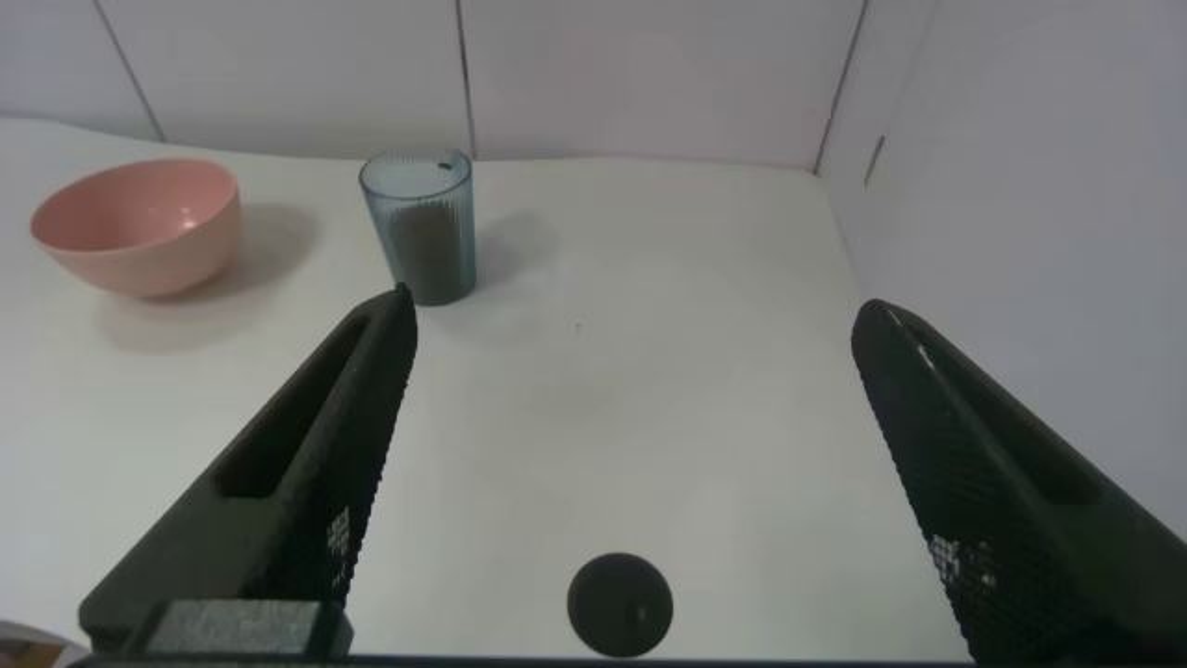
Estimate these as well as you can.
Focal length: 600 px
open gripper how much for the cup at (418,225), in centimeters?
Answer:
Probably around 7.5 cm.
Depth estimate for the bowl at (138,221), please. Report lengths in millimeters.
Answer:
Around 538 mm.
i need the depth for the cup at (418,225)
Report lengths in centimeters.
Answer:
44.6 cm.
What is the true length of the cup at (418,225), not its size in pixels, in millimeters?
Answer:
125 mm.
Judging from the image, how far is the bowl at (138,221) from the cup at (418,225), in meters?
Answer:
About 0.296 m apart.
